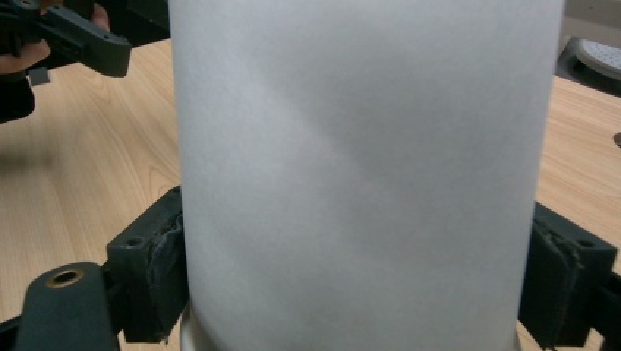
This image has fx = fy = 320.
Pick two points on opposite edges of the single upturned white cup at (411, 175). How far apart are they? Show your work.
Real span ≈ 6.4 cm
Edge pixels: (182, 175), (536, 175)
Span in pixels = 536 - 182 = 354 px
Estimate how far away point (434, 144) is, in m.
0.045
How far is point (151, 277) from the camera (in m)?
0.063
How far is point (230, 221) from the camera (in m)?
0.054
